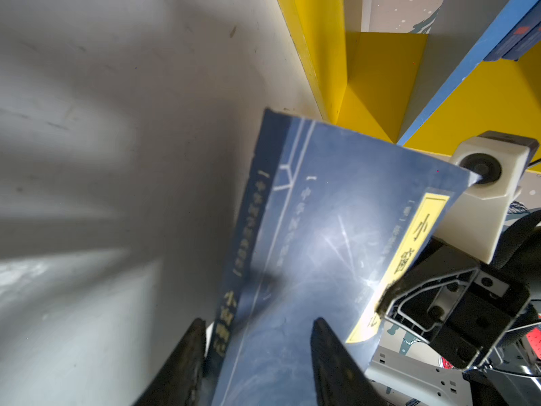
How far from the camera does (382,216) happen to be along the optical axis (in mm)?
113

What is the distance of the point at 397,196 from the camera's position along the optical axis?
0.371 ft

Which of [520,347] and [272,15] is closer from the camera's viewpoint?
[272,15]

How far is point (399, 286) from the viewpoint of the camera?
0.148 metres

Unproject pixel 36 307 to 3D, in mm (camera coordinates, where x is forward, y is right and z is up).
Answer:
(72, -77, -32)

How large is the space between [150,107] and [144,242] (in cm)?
5.8

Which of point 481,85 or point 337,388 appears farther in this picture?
point 481,85

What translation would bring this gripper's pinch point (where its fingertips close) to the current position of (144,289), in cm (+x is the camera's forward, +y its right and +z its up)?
(2.1, -6.0, 0.7)

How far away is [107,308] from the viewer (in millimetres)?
98

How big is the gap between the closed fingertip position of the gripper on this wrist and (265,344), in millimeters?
7

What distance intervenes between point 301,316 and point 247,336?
0.030m

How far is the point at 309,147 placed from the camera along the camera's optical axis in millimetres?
67

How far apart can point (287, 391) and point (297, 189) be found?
0.362 ft

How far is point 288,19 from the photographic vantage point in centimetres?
17.7

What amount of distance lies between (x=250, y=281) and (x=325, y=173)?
0.041m

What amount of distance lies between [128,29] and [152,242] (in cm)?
8.4

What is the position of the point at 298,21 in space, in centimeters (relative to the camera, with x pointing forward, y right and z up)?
(17.7, 2.1, 13.3)

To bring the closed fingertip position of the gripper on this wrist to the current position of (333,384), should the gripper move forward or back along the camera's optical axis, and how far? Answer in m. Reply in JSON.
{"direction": "back", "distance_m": 0.023}

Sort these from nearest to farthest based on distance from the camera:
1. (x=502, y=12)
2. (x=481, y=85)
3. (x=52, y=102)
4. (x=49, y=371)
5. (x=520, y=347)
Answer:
(x=52, y=102)
(x=49, y=371)
(x=502, y=12)
(x=520, y=347)
(x=481, y=85)

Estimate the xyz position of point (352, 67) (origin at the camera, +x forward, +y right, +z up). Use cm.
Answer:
(48.0, 16.9, 26.4)

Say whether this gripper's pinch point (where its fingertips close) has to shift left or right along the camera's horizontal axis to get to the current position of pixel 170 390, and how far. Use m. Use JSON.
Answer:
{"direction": "left", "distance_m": 0.021}

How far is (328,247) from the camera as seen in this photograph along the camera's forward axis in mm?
97

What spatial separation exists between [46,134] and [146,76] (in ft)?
0.129

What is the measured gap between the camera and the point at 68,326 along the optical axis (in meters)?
0.084

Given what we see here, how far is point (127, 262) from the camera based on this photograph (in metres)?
0.102

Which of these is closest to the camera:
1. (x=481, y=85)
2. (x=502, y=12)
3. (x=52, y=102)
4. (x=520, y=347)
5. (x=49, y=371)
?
(x=52, y=102)

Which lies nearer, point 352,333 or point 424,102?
point 352,333
